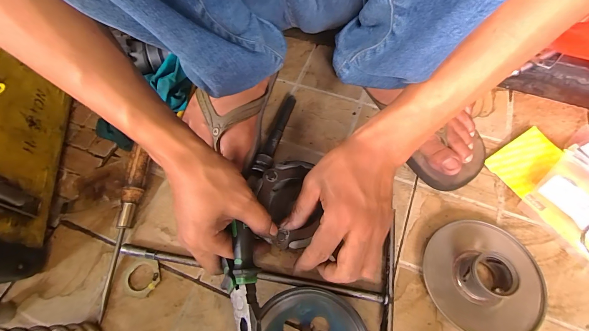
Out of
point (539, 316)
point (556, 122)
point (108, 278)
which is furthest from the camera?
point (556, 122)

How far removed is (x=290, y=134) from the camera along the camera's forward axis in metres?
0.395

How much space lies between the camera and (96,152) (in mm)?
396

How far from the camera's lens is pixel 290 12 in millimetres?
338

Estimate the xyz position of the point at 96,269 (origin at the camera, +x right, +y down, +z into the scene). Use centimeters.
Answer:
(-22.7, 11.9, 32.6)

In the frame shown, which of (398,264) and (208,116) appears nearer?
(398,264)

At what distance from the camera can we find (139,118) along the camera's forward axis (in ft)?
0.776

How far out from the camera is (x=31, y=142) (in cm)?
34.1

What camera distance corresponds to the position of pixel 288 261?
0.321 m

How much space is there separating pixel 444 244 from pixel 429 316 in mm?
76

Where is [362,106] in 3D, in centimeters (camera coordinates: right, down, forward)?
(10.0, -8.6, 41.6)

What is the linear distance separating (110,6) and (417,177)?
34.8 centimetres

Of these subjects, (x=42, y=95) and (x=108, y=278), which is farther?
(x=42, y=95)

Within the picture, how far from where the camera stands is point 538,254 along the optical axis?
320 mm

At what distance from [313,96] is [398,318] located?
303 mm

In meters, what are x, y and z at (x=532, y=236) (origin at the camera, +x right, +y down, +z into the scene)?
(0.273, 0.081, 0.326)

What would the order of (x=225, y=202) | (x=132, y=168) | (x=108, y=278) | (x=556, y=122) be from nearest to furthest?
(x=225, y=202) → (x=108, y=278) → (x=132, y=168) → (x=556, y=122)

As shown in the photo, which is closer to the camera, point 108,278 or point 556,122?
point 108,278

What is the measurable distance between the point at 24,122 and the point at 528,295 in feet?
1.940

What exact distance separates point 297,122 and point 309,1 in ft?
0.507

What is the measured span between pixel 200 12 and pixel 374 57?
15.4cm

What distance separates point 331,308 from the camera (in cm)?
28.8

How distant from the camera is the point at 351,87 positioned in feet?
1.403
